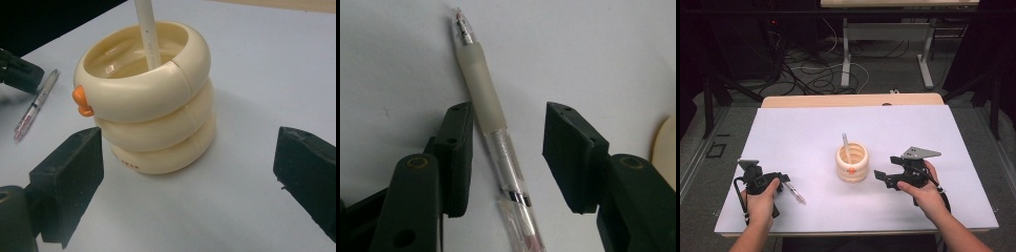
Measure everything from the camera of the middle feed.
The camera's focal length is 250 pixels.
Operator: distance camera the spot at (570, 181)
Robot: Looking through the camera, the spot at (570, 181) is about 8.2 centimeters away.
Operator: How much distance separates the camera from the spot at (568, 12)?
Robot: The distance between the lens and the spot at (568, 12) is 15.7 centimeters.
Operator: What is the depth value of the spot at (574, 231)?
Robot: Looking through the camera, the spot at (574, 231) is about 16.4 centimeters away.
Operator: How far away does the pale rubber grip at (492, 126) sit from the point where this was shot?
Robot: The distance from the camera to the pale rubber grip at (492, 126) is 11.3 centimeters.
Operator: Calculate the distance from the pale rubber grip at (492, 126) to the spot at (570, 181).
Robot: The real-world distance between the pale rubber grip at (492, 126) and the spot at (570, 181) is approximately 4.4 centimeters.
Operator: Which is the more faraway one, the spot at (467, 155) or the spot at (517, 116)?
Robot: Between the spot at (467, 155) and the spot at (517, 116), the greater distance from the camera belongs to the spot at (517, 116).
